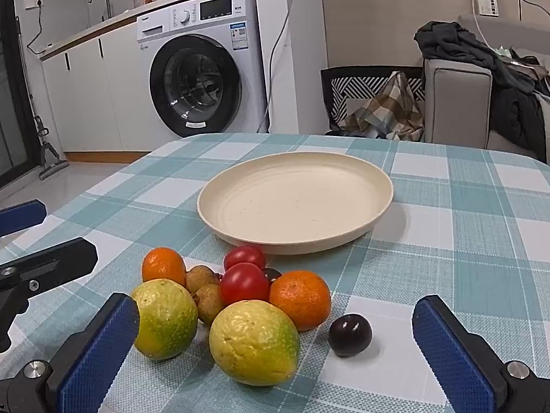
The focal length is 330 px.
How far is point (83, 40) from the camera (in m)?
1.599
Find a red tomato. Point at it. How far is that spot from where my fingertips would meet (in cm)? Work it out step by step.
Where the fingertips would meet: at (279, 299), depth: about 12.9 cm
Red tomato: at (243, 281), depth: about 19.9 cm
Ahead = object depth - fingertip depth = 19.9 - 12.9 = 7.0 cm
Right of the fingertips: about -2.1 cm
Down from the fingertips: about 0.8 cm
Straight-line distance = sqrt(ahead^2 + right^2 + down^2) = sqrt(7.0^2 + (-2.1)^2 + 0.8^2) = 7.4 cm
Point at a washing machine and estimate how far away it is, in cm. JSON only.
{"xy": [198, 45], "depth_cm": 122.2}
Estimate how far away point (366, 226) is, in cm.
26.3
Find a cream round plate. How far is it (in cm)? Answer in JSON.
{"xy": [288, 202], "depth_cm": 35.6}
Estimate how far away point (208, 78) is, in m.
1.470
